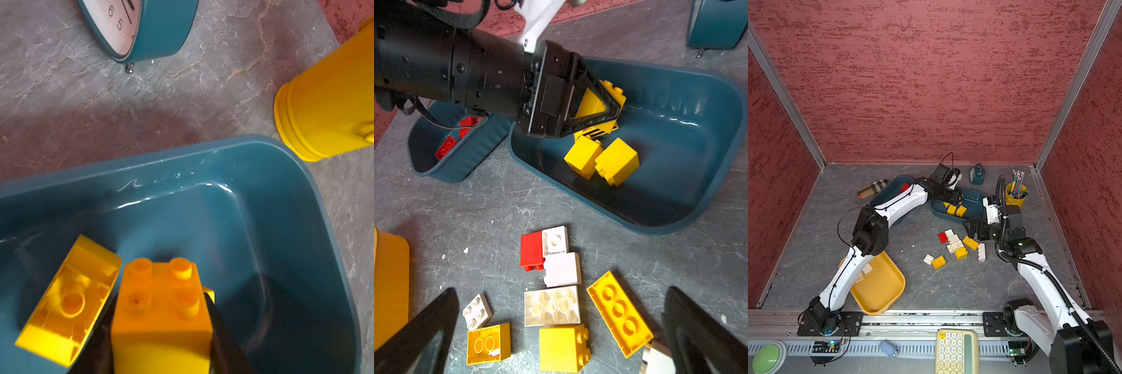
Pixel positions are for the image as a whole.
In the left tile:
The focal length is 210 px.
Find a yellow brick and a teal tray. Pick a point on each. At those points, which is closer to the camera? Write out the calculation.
Yellow brick: at (162, 311), depth: about 7.1 cm
Teal tray: at (285, 181), depth: about 14.9 cm
Compare the depths: 7.1 < 14.9
Closer to the camera: yellow brick
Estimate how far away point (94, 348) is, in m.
0.07
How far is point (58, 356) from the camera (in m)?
0.11
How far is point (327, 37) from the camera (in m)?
0.29
